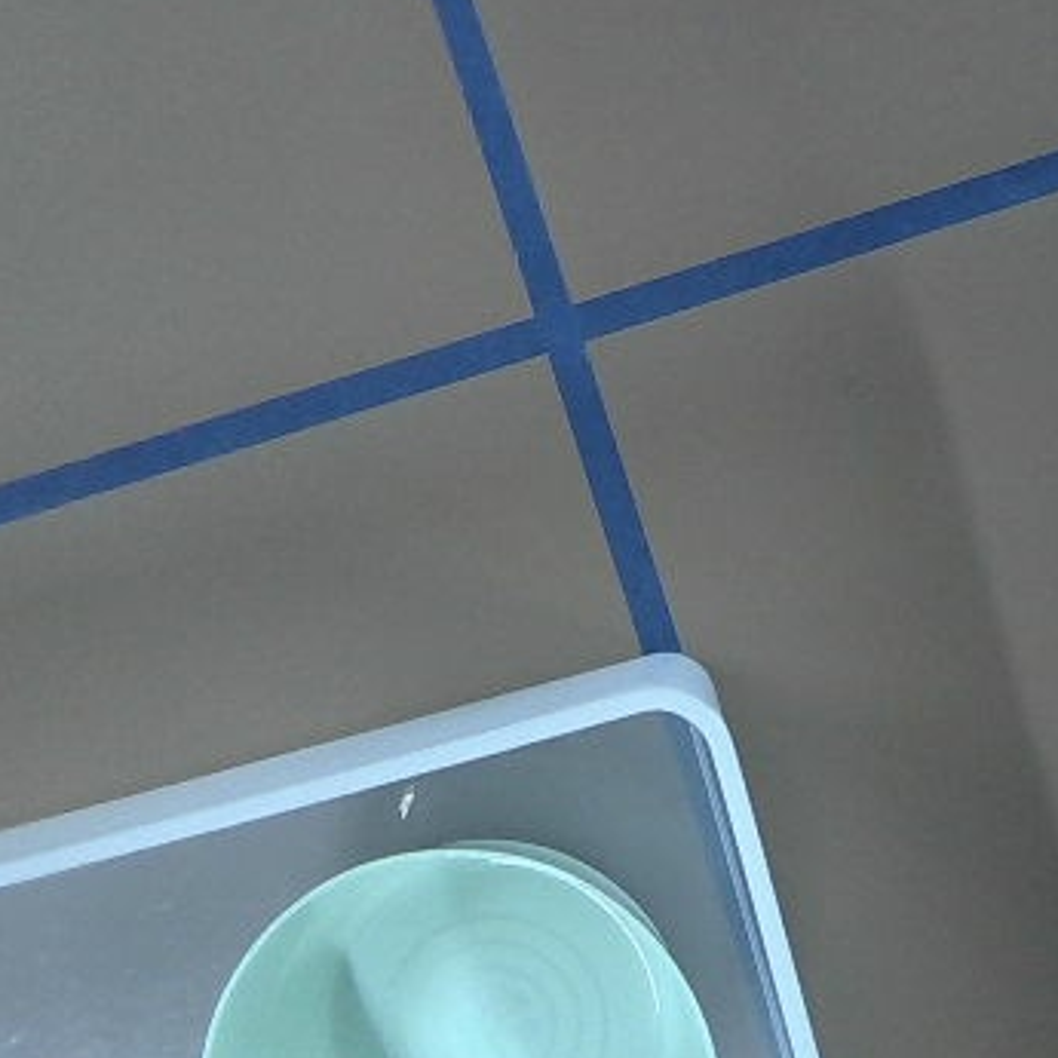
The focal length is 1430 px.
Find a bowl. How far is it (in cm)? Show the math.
Location: (467, 1041)
Endpoints: (216, 1015), (703, 1015)
Size in pixels = 703 − 216 = 487 px
Real size ≈ 12.2 cm
Depth = focal length × real size ÷ size in pixels = 1430 × 12.2 ÷ 487 = 35.8 cm
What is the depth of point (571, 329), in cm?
36.4
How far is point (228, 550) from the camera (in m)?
0.367
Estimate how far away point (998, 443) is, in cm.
36.5
